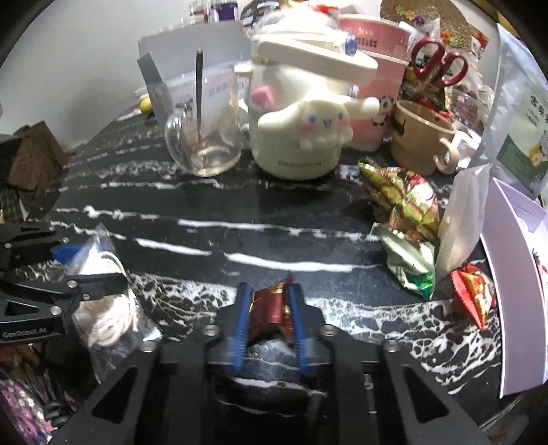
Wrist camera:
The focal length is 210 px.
Of the pair point (x=271, y=160) and point (x=240, y=270), the one farther out is point (x=271, y=160).
The actual distance between point (x=271, y=160) and point (x=206, y=363) is close to 17.0 centimeters.
Between point (x=281, y=402) and point (x=338, y=348), the one closer to the camera is point (x=338, y=348).
